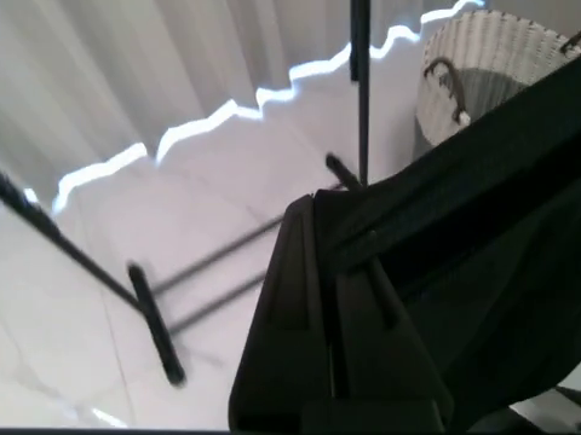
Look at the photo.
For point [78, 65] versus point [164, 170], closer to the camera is point [78, 65].
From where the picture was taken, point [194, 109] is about 1.6 metres away.
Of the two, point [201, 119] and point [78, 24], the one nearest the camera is point [78, 24].
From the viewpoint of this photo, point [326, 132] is 1.4 metres away.
